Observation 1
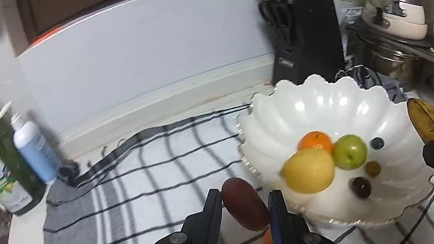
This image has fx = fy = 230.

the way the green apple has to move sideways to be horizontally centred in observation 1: left.
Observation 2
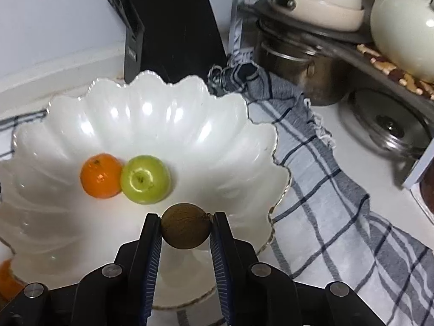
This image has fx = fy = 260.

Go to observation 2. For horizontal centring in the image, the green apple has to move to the right.
